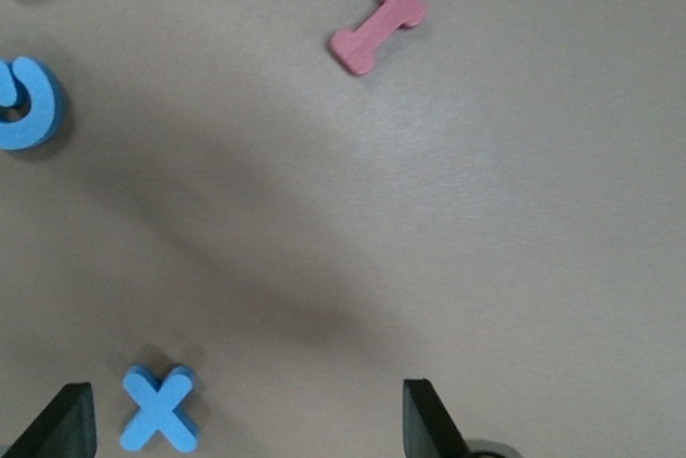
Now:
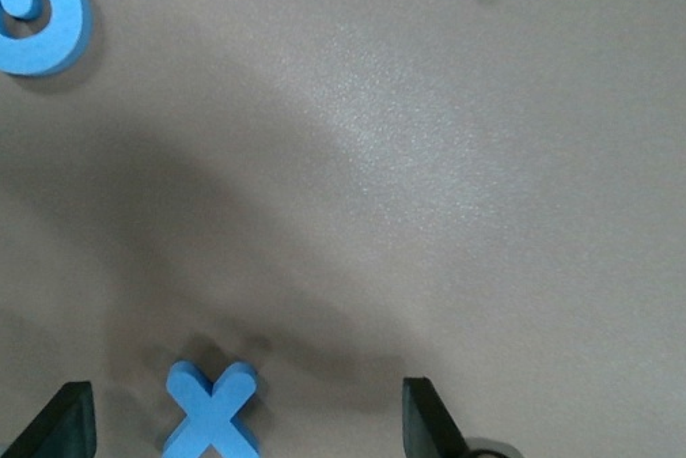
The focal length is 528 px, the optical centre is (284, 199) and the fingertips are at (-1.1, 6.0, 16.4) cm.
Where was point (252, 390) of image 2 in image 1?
[189, 388]
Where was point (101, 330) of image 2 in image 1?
[73, 341]
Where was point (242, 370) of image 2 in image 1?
[182, 372]
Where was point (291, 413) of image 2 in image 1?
[224, 405]
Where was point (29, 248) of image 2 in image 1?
[19, 277]
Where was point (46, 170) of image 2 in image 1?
[32, 218]
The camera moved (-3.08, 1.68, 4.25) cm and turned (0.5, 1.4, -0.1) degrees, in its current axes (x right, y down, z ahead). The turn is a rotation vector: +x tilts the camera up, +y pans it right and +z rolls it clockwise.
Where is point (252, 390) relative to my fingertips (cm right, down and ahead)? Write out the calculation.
Match in image 1: (189, 388)
Lens distortion: small
Corrected for the turn = (189, 388) rotated by (-0.5, -1.4, 0.1) degrees = (175, 394)
Disparity in x = 175 - 252 = -77 px
Pixels from centre = 175 - 284 = -109 px
Depth = (focal length * move right - pixels from centre * move ahead) / disparity = (528 * (-3.08) - (-109) * 4.25) / (-77) = (-1626.24 - (-463.25)) / (-77) = -1162.99 / (-77) = 15.1 cm
Right of the camera = (x - centre x) * depth / focal length = (252 - 284) * 15.1 / 528 = -0.9 cm
Down from the camera = (y - centre y) * depth / focal length = (390 - 199) * 15.1 / 528 = 5.5 cm
Offset = (right, down, depth) - fingertips = (-0.9, 5.5, 15.1) - (-1.1, 6.0, 16.4) = (0.2, -0.5, -1.3) cm
Would closing now pinch that exact spot? yes
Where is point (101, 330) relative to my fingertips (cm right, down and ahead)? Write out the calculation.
Match in image 1: (73, 341)
Lens distortion: small
Corrected for the turn = (73, 341) rotated by (-0.5, -1.4, 0.1) degrees = (57, 347)
Disparity in x = 57 - 101 = -44 px
Pixels from centre = 57 - 284 = -227 px
Depth = (focal length * move right - pixels from centre * move ahead) / disparity = (528 * (-3.08) - (-227) * 4.25) / (-44) = (-1626.24 - (-964.75)) / (-44) = -661.49 / (-44) = 15.0 cm
Right of the camera = (x - centre x) * depth / focal length = (101 - 284) * 15.0 / 528 = -5.2 cm
Down from the camera = (y - centre y) * depth / focal length = (330 - 199) * 15.0 / 528 = 3.7 cm
Offset = (right, down, depth) - fingertips = (-5.2, 3.7, 15.0) - (-1.1, 6.0, 16.4) = (-4.1, -2.3, -1.4) cm
Would closing now pinch that exact spot? no
